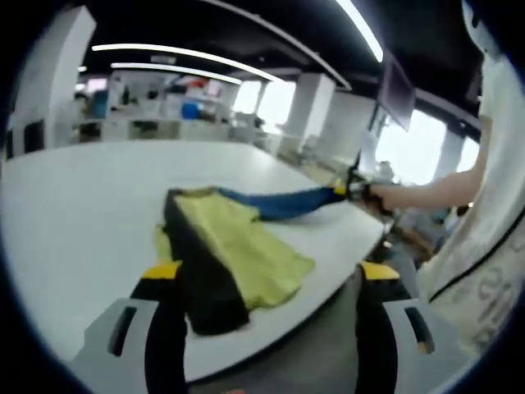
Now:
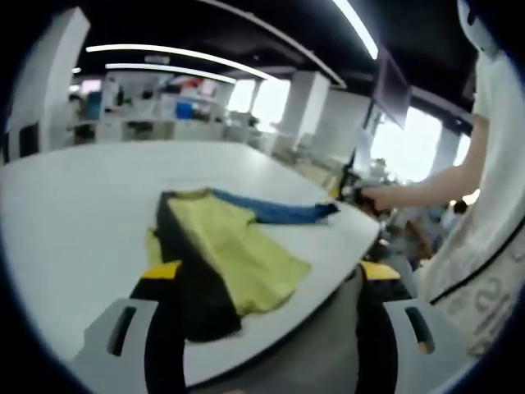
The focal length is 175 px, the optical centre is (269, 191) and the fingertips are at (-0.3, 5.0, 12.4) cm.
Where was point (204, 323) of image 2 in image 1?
[209, 319]
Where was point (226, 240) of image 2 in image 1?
[233, 237]
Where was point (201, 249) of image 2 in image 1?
[209, 244]
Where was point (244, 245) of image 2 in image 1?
[251, 241]
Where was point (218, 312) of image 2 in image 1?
[225, 306]
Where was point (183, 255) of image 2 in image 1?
[191, 251]
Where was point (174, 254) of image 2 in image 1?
[182, 250]
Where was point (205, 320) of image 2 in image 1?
[210, 316]
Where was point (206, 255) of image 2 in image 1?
[214, 251]
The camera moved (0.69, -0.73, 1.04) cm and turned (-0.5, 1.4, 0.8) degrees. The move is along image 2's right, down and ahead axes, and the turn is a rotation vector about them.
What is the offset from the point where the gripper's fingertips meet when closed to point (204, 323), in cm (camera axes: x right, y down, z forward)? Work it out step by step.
Same point in image 1: (209, 319)
Lens distortion: too large to triangulate
Estimated depth ≈ 18.1 cm
Right of the camera ≈ -9.1 cm
Down from the camera ≈ 18.6 cm
From the fingertips = (right, down, depth) − fingertips = (-9.1, 18.6, 18.1) − (-0.3, 5.0, 12.4) = (-8.8, 13.6, 5.7) cm
If I closed now, would that point be between the fingertips? no
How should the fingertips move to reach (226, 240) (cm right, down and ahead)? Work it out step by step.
Same point in image 1: (233, 237)
Lens distortion: small
Corrected for the turn = (233, 237) rotated by (0.5, -1.4, -0.8) degrees = (229, 236)
Shift in y = 236 − 240 = -4 px, too small to triangulate
Estimated depth ≈ 36.2 cm
Right of the camera ≈ -9.3 cm
Down from the camera ≈ 10.7 cm
From the fingertips = (right, down, depth) − fingertips = (-9.3, 10.7, 36.2) − (-0.3, 5.0, 12.4) = (-9.0, 5.7, 23.8) cm
If I closed now, would that point be between the fingertips? no
